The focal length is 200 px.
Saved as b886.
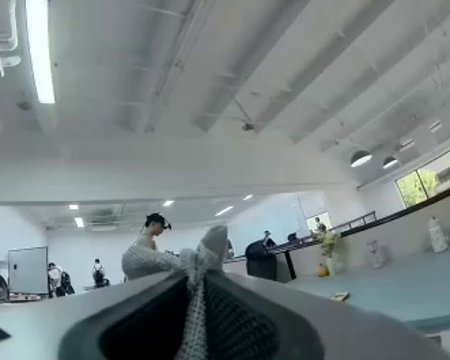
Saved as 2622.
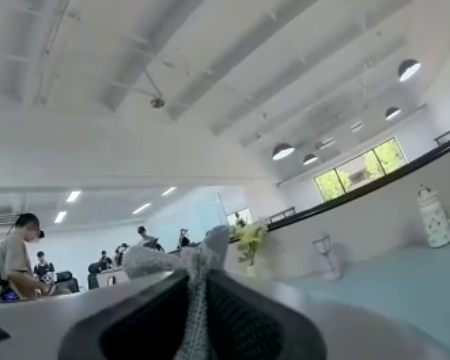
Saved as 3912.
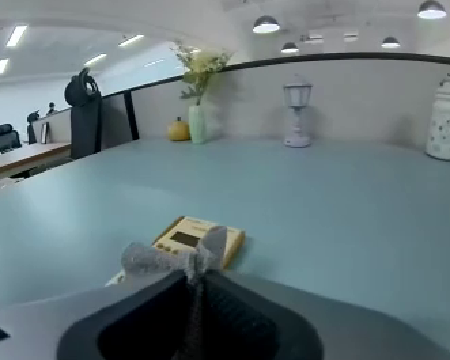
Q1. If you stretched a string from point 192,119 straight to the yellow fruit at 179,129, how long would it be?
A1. Somewhere around 0.11 m.

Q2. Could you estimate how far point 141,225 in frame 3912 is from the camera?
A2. Its depth is about 0.25 m.

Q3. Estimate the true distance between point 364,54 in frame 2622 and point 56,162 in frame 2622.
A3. It's about 6.36 m.

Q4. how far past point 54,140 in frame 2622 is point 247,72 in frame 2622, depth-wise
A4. It's 1.64 m farther away.

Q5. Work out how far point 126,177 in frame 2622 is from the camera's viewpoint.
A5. About 2.82 m from the camera.

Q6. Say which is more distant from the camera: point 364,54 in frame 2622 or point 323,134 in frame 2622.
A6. I'd go with point 323,134 in frame 2622.

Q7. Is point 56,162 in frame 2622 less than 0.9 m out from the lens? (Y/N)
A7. N

